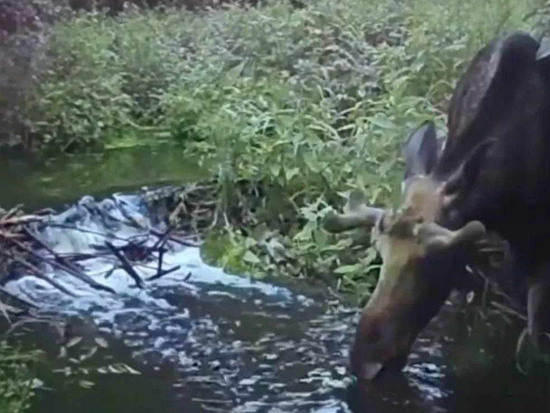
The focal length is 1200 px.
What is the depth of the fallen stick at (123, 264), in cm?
641.4
